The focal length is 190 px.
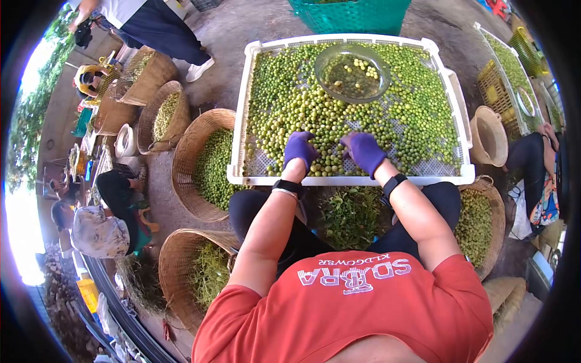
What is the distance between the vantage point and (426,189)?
382 mm

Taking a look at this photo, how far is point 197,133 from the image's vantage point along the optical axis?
93.7cm

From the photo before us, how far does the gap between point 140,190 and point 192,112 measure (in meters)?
0.781

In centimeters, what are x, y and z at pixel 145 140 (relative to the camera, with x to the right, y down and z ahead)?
(-107.2, -28.1, 106.2)

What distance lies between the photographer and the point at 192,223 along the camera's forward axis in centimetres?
100.6

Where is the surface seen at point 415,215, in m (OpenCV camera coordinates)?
(0.262, 0.077, 0.312)

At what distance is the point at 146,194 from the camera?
117.0 centimetres

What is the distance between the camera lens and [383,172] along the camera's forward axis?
1.261 ft

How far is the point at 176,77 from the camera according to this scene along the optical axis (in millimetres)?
1147

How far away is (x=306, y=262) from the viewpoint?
0.931 ft

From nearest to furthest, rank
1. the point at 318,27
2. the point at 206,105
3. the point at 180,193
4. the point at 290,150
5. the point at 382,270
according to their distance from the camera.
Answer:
the point at 382,270, the point at 290,150, the point at 318,27, the point at 180,193, the point at 206,105

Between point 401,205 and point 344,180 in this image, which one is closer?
point 401,205

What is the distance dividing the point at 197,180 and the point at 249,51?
72.4cm

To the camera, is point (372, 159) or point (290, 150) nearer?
point (372, 159)

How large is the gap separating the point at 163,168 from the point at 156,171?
0.369ft

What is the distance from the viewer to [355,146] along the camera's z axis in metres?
0.432

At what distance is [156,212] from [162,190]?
185 millimetres

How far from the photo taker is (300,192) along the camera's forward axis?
0.858m

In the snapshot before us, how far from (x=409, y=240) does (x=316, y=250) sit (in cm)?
26.7

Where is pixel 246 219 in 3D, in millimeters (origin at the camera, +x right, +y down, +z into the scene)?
(-96, 96, 410)

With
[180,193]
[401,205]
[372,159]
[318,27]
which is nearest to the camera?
[401,205]

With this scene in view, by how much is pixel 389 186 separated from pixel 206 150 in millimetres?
928
